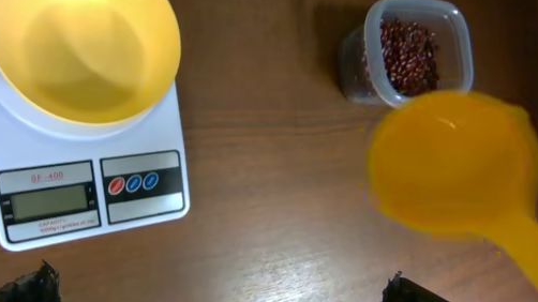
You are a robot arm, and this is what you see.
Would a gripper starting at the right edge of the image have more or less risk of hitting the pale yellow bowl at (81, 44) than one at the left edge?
less
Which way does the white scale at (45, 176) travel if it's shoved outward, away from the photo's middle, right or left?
left
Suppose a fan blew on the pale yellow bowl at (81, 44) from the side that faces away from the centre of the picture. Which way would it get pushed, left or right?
right
